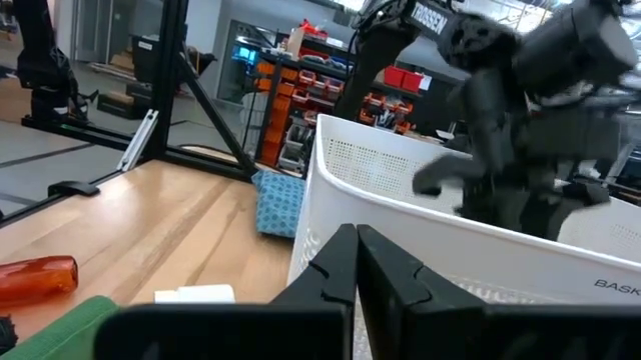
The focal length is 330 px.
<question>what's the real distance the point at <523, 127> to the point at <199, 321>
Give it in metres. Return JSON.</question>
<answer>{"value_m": 0.305}</answer>
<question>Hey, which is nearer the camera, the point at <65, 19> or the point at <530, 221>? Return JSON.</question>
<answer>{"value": "point at <530, 221>"}</answer>
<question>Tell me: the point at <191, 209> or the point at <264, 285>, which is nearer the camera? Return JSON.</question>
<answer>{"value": "point at <264, 285>"}</answer>
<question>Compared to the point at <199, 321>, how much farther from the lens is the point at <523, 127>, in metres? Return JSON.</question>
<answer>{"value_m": 0.238}</answer>
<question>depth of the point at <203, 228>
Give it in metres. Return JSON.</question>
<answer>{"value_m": 0.495}</answer>
